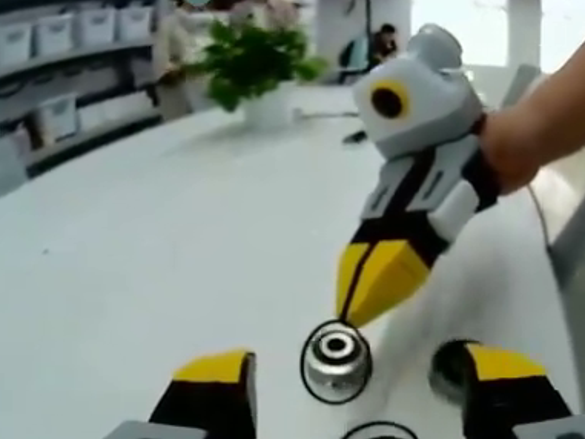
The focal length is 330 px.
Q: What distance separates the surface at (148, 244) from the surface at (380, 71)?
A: approx. 31.8 centimeters
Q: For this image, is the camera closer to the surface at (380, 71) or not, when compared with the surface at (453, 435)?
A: nope
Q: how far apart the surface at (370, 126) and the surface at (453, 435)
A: approx. 21.1 centimeters
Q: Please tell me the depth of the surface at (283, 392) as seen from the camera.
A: approx. 18.6 centimeters
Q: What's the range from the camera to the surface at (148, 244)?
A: approx. 37.0 centimeters
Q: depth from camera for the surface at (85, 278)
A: approx. 31.5 centimeters
